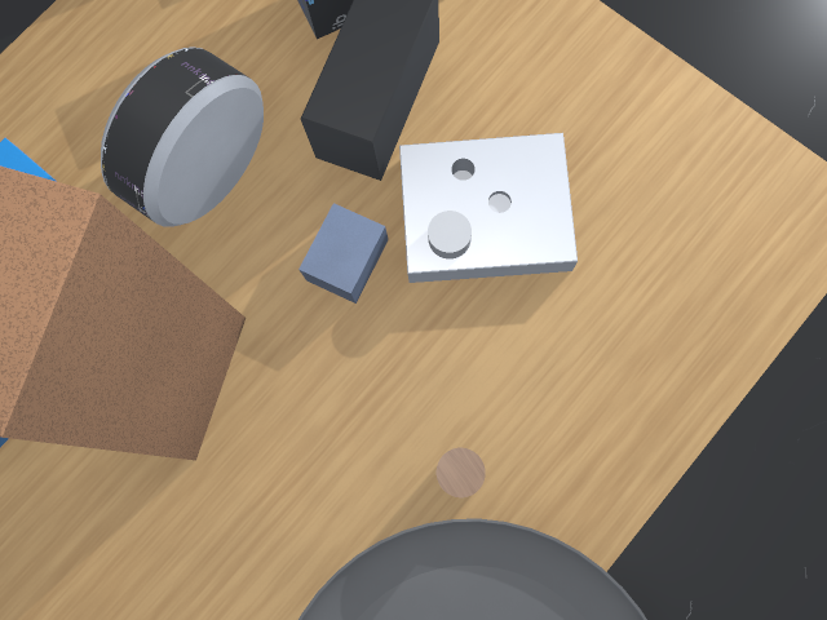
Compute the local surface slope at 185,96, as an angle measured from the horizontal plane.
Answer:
roughly 12°
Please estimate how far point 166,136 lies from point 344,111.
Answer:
roughly 8.6 cm
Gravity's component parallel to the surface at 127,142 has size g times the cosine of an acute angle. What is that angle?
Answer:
roughly 58°
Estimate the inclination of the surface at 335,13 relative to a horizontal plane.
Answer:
roughly 90°
